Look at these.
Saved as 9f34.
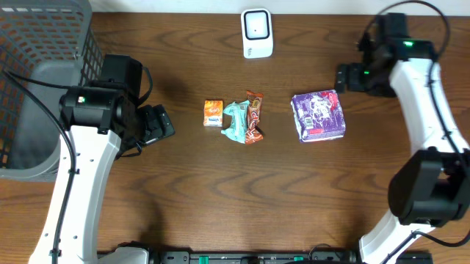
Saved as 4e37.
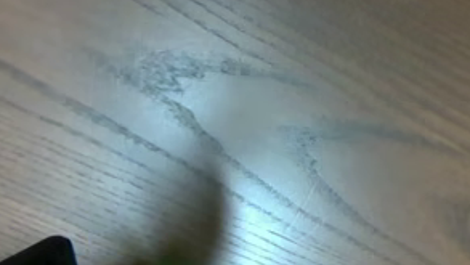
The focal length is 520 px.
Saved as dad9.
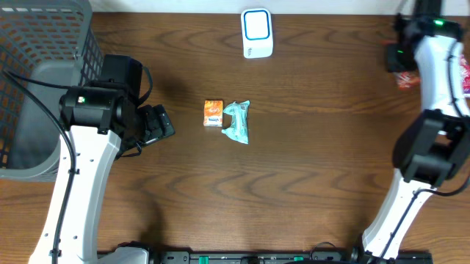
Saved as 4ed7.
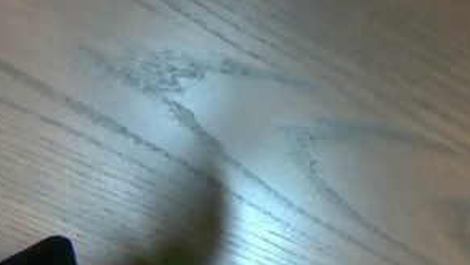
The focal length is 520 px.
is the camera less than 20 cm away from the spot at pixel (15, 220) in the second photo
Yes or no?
no
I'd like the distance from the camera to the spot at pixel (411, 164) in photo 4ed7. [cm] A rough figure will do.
31 cm
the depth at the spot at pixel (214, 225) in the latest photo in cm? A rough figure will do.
35 cm
